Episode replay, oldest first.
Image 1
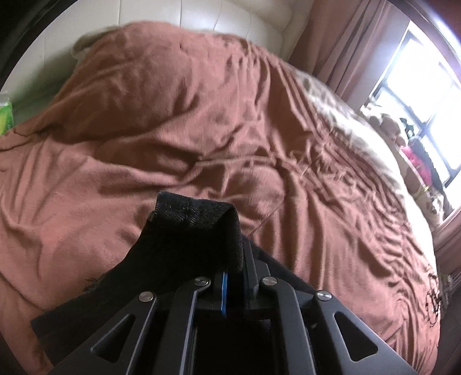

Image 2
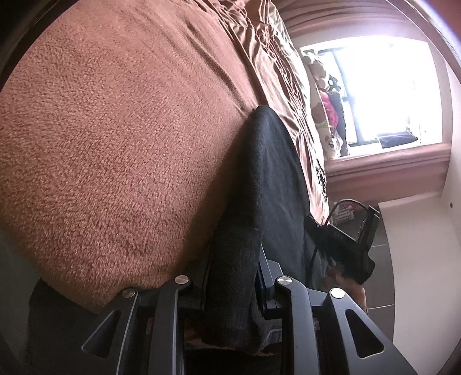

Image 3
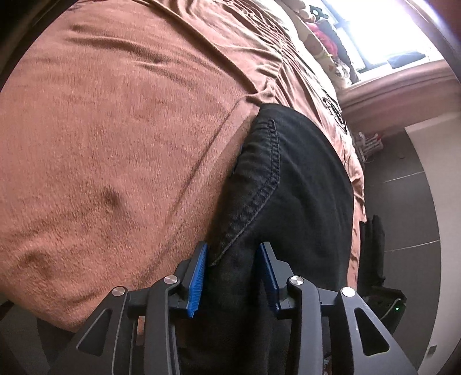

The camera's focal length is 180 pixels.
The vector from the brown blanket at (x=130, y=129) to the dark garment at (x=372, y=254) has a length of 769 mm.
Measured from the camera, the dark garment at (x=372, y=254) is 498 mm away.
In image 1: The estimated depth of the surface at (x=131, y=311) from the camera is 54 mm.
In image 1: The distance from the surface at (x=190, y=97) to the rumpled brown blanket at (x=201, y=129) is 50 mm.
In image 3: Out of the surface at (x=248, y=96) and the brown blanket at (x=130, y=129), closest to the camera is the brown blanket at (x=130, y=129).
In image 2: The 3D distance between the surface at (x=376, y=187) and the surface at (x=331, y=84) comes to 1327 mm.
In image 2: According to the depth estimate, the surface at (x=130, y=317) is 48 mm from the camera.
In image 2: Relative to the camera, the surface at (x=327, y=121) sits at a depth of 1437 mm.
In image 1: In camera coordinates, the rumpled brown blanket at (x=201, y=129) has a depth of 214 mm.
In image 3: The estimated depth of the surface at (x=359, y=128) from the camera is 1357 mm.
